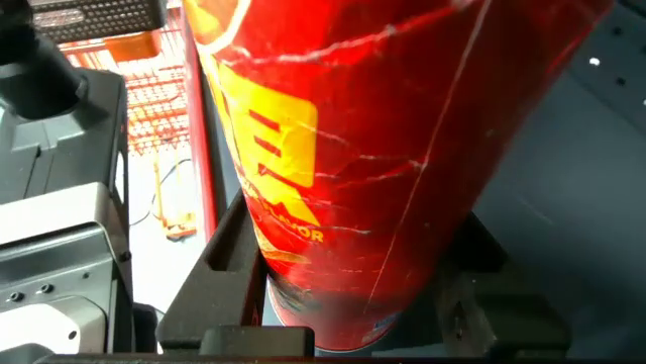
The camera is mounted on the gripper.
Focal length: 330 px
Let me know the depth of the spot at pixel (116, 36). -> From the lens, the spot at pixel (116, 36) is about 0.543 m away.
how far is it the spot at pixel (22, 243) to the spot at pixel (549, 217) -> The real-world distance between the spot at pixel (22, 243) and the spot at pixel (549, 217) is approximately 0.430 m.
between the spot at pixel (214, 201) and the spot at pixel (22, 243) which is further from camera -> Between the spot at pixel (214, 201) and the spot at pixel (22, 243), the one lying at greater depth is the spot at pixel (22, 243).
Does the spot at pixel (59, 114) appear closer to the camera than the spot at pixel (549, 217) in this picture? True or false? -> false
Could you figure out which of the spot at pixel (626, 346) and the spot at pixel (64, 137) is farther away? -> Of the pair the spot at pixel (626, 346) and the spot at pixel (64, 137), the one farther out is the spot at pixel (64, 137).
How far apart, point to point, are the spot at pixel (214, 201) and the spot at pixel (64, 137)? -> The distance separating the spot at pixel (214, 201) and the spot at pixel (64, 137) is roughly 0.280 m.
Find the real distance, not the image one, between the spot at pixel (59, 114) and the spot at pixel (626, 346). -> distance from the spot at pixel (59, 114) to the spot at pixel (626, 346) is roughly 0.521 m
